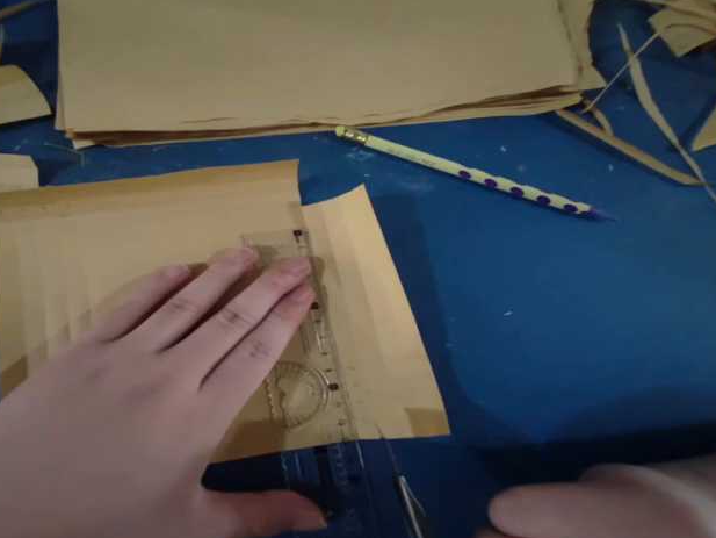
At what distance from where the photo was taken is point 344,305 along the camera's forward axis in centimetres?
18.1

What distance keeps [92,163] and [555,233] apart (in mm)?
252

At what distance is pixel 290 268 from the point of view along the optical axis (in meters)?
0.171

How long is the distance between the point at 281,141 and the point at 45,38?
0.534 ft

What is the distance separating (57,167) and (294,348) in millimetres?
178

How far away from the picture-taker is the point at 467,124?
0.745ft

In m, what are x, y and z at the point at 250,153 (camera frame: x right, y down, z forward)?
(-0.059, -0.085, 0.197)

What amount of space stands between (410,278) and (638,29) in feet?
0.881

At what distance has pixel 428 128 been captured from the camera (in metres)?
0.221

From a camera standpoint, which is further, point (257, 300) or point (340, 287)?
point (340, 287)

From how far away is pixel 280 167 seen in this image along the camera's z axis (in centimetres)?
16.9

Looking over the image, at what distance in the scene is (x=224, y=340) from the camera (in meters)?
0.149

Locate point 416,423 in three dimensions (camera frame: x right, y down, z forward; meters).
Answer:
(0.024, 0.087, 0.164)

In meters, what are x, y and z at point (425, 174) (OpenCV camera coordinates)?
(0.036, -0.069, 0.212)

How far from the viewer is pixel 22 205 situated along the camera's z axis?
150mm

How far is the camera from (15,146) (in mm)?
171

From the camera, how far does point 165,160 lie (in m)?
0.186

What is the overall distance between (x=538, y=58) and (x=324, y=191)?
0.487 ft

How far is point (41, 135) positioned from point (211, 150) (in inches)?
3.66
